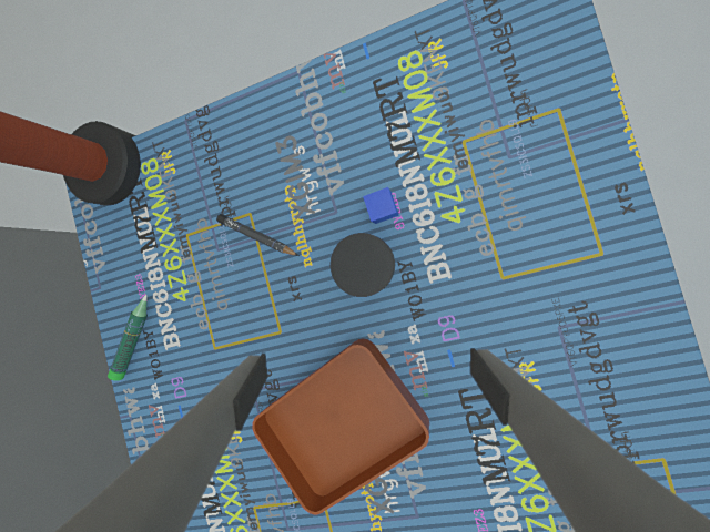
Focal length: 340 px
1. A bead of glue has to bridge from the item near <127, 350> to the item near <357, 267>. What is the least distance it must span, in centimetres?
21.4 centimetres.
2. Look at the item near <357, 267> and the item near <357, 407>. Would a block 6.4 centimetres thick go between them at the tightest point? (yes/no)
No.
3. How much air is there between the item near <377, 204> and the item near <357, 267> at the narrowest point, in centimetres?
1.1 centimetres.
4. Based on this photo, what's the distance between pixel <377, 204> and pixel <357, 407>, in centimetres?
19.2 centimetres.
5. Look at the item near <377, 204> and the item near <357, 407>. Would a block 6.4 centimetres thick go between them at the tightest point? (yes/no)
Yes.
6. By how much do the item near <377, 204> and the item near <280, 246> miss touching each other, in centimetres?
8.1 centimetres.
